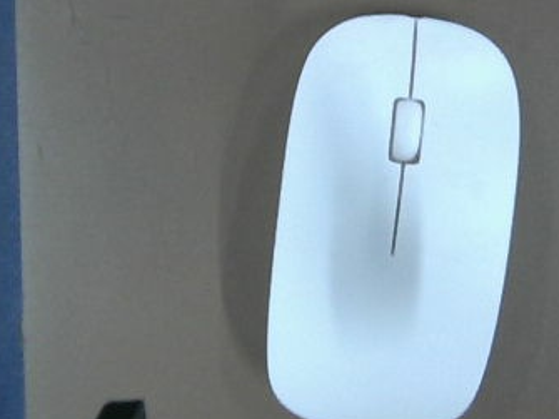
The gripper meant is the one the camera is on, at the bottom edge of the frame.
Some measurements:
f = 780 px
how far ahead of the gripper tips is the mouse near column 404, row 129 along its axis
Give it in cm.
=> roughly 4 centimetres
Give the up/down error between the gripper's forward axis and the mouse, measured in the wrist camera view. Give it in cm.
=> 6 centimetres up
